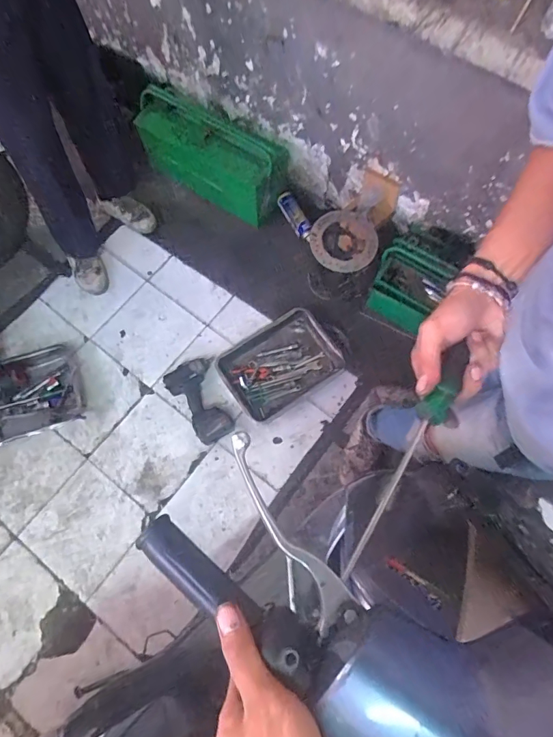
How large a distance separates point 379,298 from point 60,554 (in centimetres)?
128.0

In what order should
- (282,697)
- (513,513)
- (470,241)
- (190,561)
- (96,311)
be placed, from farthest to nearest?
(96,311) > (470,241) > (513,513) > (190,561) > (282,697)

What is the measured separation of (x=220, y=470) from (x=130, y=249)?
90.5 centimetres

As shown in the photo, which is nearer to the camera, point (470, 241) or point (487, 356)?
point (487, 356)

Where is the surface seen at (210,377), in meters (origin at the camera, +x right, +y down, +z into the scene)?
(-0.231, 0.029, 1.454)

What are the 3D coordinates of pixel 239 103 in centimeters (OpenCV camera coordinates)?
(-14.4, -102.3, 158.3)

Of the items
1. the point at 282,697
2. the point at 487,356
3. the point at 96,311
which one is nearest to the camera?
the point at 282,697

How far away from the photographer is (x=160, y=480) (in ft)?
4.420

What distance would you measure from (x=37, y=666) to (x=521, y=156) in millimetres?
1929

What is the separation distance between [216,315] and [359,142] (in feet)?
2.528

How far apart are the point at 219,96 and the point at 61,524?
1646mm

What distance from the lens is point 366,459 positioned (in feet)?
4.376

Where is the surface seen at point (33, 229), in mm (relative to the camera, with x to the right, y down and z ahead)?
(-936, -535, 1593)

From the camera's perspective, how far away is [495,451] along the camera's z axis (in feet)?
2.419

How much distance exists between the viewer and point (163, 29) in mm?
1559

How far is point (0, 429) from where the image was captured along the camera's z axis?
137.7 centimetres

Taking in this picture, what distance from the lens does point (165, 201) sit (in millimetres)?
1606

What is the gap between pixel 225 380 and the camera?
143.8 centimetres

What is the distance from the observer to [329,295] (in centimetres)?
153.1

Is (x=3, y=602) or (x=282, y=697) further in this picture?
(x=3, y=602)

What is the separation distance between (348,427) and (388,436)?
0.230 meters

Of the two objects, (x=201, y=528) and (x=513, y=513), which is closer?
(x=513, y=513)

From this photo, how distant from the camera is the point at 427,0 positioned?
0.896 metres
